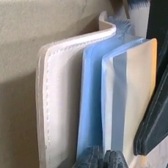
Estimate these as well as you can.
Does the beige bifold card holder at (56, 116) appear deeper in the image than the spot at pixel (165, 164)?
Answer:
Nope.
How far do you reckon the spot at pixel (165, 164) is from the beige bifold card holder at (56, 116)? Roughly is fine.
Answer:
About 32 cm.
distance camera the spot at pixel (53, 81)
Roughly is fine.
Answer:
About 14 cm.
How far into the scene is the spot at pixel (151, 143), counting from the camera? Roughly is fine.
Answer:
About 18 cm.
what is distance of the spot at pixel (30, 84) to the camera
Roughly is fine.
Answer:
About 18 cm.
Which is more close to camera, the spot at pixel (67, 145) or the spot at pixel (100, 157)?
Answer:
The spot at pixel (100, 157).
